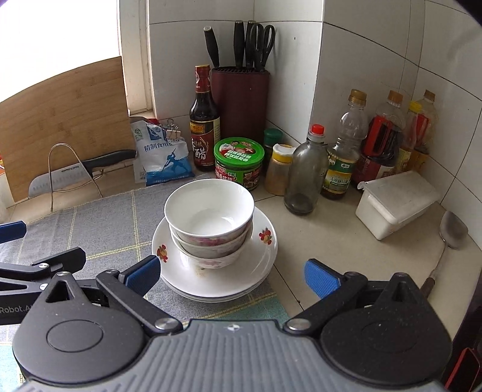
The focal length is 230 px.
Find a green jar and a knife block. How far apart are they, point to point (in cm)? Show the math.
Green jar: at (239, 162), depth ≈ 40.6 cm
Knife block: at (241, 99), depth ≈ 44.4 cm
Offset in the image plane ≈ 14.6 cm
Depth offset = 44.4 - 40.6 = 3.8 cm
Distance = √(offset in the image plane² + depth offset²) = √(14.6² + 3.8²) = 15.1 cm
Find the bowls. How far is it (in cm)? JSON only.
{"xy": [209, 217], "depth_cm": 30.2}
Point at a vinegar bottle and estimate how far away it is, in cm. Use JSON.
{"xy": [204, 120], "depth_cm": 43.7}
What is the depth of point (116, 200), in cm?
42.5
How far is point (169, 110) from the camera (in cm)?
49.9
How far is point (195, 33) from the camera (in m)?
0.405
